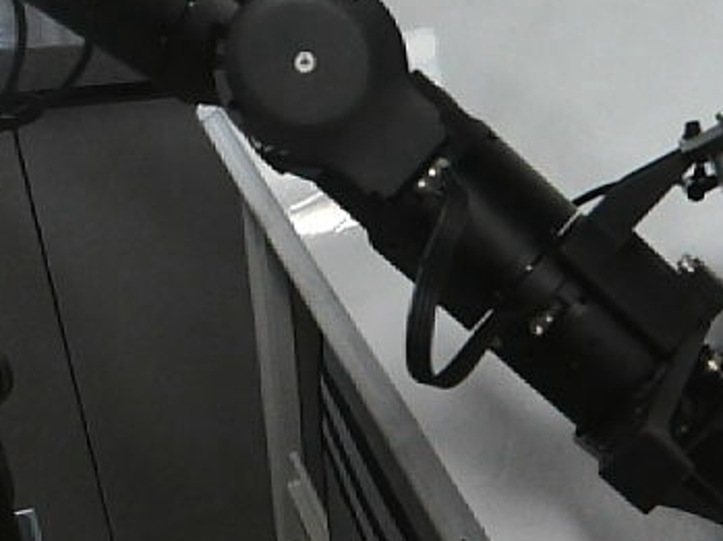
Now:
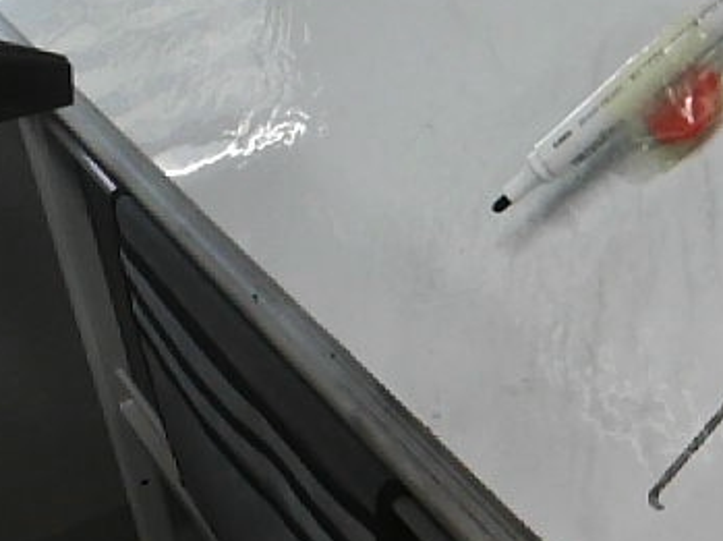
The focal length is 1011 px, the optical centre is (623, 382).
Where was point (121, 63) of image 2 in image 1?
[362, 255]
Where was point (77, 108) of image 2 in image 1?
[316, 286]
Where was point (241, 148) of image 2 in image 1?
hidden
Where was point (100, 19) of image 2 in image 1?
hidden
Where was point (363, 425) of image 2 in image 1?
out of view
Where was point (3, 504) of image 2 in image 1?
out of view
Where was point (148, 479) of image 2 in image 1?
out of view
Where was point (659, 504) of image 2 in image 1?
out of view
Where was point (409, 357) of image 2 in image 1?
out of view
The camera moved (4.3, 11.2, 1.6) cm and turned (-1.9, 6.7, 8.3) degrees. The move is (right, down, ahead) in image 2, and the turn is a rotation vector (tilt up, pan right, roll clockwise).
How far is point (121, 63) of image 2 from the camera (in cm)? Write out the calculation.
Match in image 1: (362, 255)
Lens distortion: small
Without the rotation = (362, 255) rotated by (1.9, -6.7, -8.3) degrees = (211, 265)
Parallax in y = 265 - 63 = 202 px
Pixels from centre = 265 - 382 = -117 px
Depth = (focal length * move down - pixels from centre * move ahead) / parallax = (1011 * 11.2 - (-117) * 1.6) / 202 = (11323.2 - (-187.2)) / 202 = 11510.4 / 202 = 57.0 cm
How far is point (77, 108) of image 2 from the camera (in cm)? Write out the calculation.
Match in image 1: (316, 286)
Lens distortion: small
Without the rotation = (316, 286) rotated by (1.9, -6.7, -8.3) degrees = (167, 303)
Parallax in y = 303 - 108 = 195 px
Pixels from centre = 303 - 382 = -79 px
Depth = (focal length * move down - pixels from centre * move ahead) / parallax = (1011 * 11.2 - (-79) * 1.6) / 195 = (11323.2 - (-126.4)) / 195 = 11449.6 / 195 = 58.7 cm
